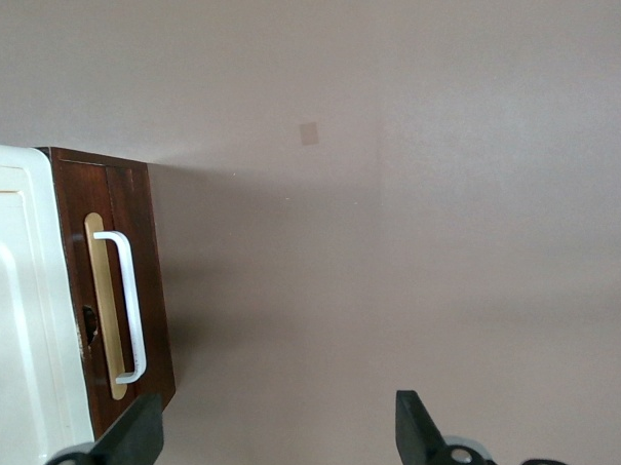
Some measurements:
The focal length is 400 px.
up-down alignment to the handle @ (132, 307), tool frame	0.052 m down
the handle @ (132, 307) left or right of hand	left
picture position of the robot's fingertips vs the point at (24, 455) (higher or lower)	higher
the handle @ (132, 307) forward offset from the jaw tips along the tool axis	0.265 m
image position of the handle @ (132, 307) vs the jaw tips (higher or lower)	higher
